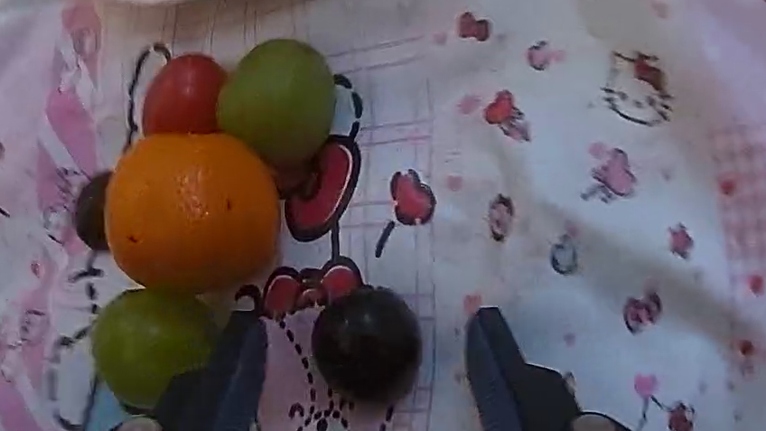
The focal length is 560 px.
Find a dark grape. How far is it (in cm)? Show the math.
Location: (366, 341)
Endpoints: (336, 297), (400, 393)
Size in the image = sqrt((400 - 336)**2 + (393 - 297)**2) = 115 px
True size ~ 2.6 cm
Distance from the camera = focal length * true size / size in the image = 560 * 2.6 / 115 = 12.7 cm
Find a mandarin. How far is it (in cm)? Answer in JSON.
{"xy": [191, 210], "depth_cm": 11.8}
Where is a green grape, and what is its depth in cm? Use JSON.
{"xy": [277, 100], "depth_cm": 13.5}
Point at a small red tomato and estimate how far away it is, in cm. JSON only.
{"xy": [182, 95], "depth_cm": 14.7}
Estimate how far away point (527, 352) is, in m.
0.117
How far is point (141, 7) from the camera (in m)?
0.178
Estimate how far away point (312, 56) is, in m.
0.139
